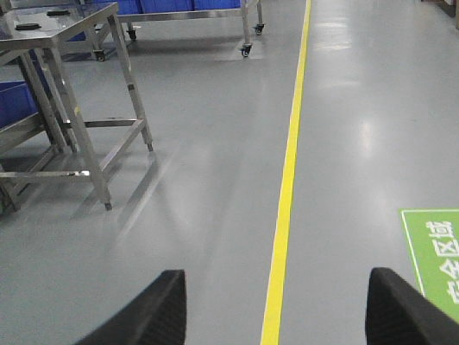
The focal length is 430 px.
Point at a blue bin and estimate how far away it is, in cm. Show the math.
Position in the image: (18, 95)
Opposite edges: (19, 80), (19, 120)
Apparent size = 120 - 80 = 40 px
Actual size ≈ 21.5 cm
Depth = focal length * actual size / apparent size = 430 * 21.5 / 40 = 231.1 cm
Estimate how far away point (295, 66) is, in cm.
354.5
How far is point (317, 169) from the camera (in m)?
2.157
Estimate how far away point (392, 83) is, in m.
3.055
